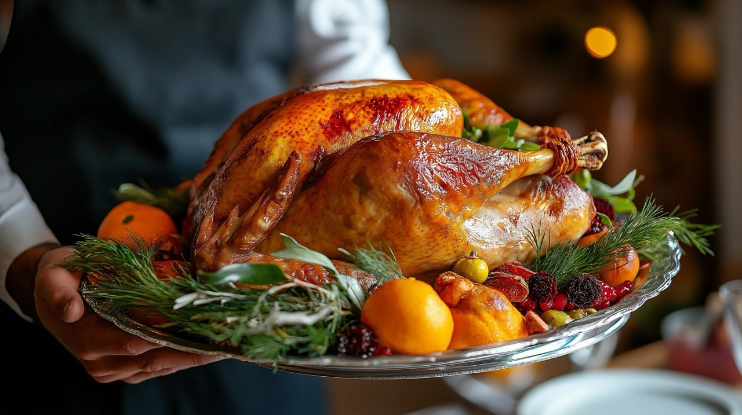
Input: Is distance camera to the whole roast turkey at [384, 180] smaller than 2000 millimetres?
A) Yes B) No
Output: A
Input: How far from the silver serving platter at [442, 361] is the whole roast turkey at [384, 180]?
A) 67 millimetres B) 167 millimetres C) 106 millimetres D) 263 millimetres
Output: B
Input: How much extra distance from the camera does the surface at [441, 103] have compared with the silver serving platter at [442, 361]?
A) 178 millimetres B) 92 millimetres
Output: A
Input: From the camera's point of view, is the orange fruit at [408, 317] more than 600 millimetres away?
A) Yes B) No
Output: A
